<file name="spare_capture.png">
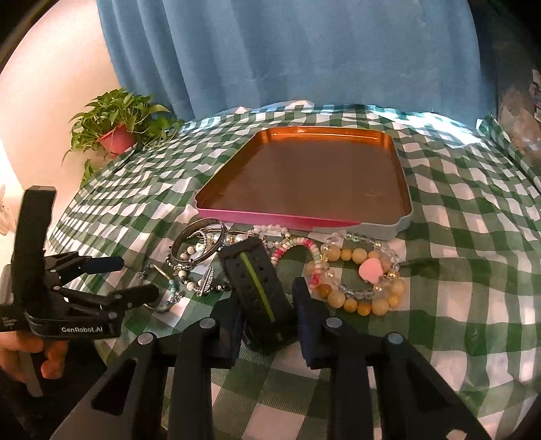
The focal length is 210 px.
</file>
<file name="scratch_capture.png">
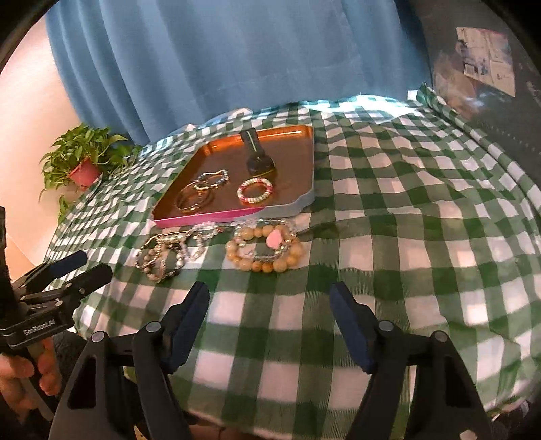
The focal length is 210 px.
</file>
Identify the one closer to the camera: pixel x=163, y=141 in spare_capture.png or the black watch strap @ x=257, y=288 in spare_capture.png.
The black watch strap @ x=257, y=288 in spare_capture.png, it seems.
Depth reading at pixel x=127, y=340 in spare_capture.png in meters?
0.143 m, roughly.
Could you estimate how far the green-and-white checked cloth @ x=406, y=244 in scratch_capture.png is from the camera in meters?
0.161 m from the camera.
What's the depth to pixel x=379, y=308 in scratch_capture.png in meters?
Close to 0.136 m.
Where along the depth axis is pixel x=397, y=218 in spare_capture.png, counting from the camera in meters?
It's about 0.182 m away.
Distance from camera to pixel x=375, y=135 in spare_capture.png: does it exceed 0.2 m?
yes
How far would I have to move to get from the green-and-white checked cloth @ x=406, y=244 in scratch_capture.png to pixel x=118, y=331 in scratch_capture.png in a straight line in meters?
Just about 0.325 m.
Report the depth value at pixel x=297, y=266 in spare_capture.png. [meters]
Somewhere near 0.172 m.
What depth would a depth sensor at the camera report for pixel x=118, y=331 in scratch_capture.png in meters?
The depth is 0.178 m.
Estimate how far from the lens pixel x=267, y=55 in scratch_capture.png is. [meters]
0.386 m.
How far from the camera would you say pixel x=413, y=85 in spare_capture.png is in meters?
The camera is 0.297 m from pixel x=413, y=85 in spare_capture.png.
